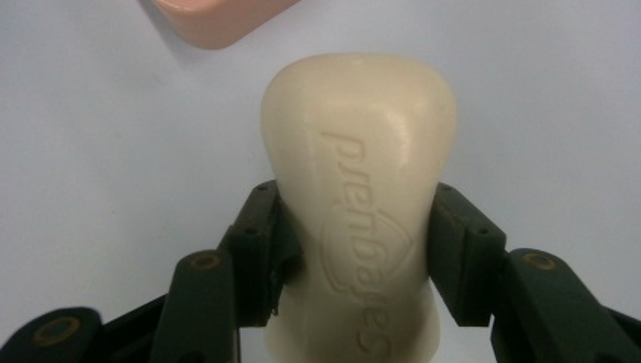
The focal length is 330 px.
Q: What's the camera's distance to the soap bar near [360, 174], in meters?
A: About 0.075 meters
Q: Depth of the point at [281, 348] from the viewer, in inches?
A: About 3.5 inches
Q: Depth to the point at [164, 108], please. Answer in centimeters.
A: About 15.9 centimeters
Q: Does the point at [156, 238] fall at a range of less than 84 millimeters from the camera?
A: No
